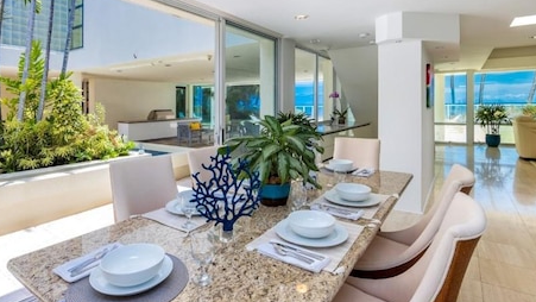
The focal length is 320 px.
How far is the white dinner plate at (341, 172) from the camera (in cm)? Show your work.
Opposite edges: (321, 169), (356, 169)
Actual span across the line of sight ≈ 28.1 cm
Span in the image = 356 - 321 = 35 px
Distance = focal length · actual span / span in the image = 320 · 28.1 / 35 = 256.9 cm
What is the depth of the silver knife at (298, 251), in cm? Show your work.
Opposite edges: (272, 245), (327, 258)
Actual span across the line of sight ≈ 21.6 cm
Span in the image = √((327 - 272)² + (258 - 245)²) = 57 px
Distance = focal length · actual span / span in the image = 320 · 21.6 / 57 = 121.3 cm
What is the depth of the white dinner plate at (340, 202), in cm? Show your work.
Opposite edges: (322, 196), (382, 201)
Actual span across the line of sight ≈ 34.4 cm
Span in the image = √((382 - 322)² + (201 - 196)²) = 60 px
Distance = focal length · actual span / span in the image = 320 · 34.4 / 60 = 183.5 cm
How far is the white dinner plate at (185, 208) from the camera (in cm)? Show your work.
Opposite edges: (164, 207), (197, 207)
Actual span across the line of sight ≈ 17.0 cm
Span in the image = 197 - 164 = 33 px
Distance = focal length · actual span / span in the image = 320 · 17.0 / 33 = 164.8 cm
